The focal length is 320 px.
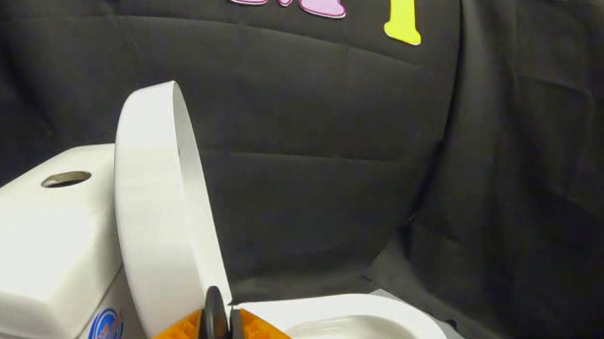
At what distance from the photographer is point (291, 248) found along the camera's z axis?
3.423 ft

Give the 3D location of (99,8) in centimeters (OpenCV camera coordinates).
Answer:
(-47.1, -48.5, 59.6)

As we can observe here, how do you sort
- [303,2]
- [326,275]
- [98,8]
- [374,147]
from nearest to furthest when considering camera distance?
[98,8] → [303,2] → [374,147] → [326,275]

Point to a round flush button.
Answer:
(66, 179)

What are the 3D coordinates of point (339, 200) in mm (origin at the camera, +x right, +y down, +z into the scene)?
(126, 115, 1045)

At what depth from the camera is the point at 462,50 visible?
1087 millimetres

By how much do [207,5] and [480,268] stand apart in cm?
131.2

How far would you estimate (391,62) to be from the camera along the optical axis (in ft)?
3.183

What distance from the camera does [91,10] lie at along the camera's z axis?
589 mm

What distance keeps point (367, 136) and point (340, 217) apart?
32.0 cm

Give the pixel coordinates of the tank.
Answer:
(17,260)

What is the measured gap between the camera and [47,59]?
0.574 meters

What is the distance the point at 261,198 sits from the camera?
92.5 cm

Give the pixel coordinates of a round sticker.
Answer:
(103, 334)

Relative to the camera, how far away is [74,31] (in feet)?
1.920

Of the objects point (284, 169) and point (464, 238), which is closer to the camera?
point (284, 169)

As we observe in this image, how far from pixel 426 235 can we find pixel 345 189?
472 millimetres

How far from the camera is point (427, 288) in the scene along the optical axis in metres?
1.169

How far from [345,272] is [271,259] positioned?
0.346 meters

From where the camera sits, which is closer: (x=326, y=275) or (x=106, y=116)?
(x=106, y=116)
